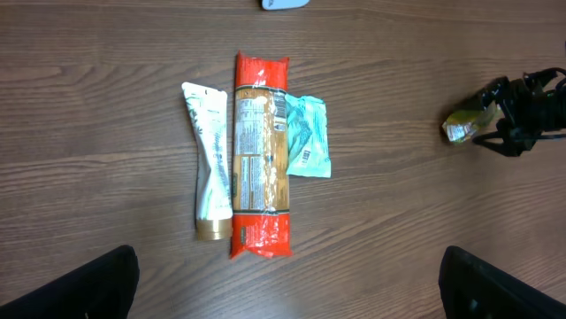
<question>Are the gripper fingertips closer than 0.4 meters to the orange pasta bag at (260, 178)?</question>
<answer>yep</answer>
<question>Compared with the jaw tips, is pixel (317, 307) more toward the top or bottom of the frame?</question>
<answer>bottom</answer>
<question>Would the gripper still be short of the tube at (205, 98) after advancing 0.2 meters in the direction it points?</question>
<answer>yep</answer>
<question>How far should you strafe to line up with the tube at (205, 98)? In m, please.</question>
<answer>left 0.109</answer>
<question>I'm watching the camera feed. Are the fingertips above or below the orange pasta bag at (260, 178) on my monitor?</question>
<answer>below</answer>
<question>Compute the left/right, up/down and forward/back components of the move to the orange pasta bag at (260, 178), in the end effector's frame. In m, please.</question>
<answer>left 0.033, down 0.129, forward 0.282</answer>
